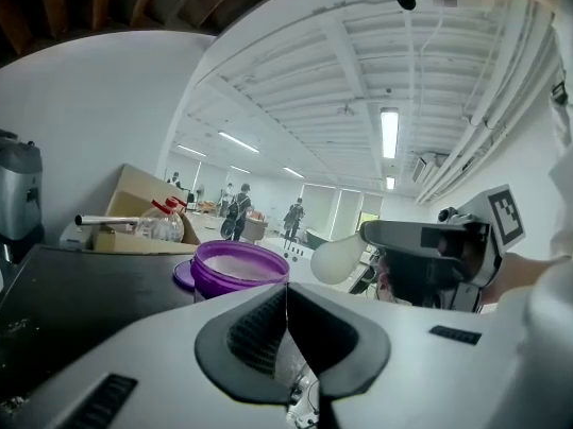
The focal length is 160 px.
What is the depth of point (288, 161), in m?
4.47
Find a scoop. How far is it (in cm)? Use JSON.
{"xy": [338, 256], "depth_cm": 16.7}
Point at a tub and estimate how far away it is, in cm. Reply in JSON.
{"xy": [238, 266], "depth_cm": 31.9}
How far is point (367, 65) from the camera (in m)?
1.18
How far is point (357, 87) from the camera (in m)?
1.32
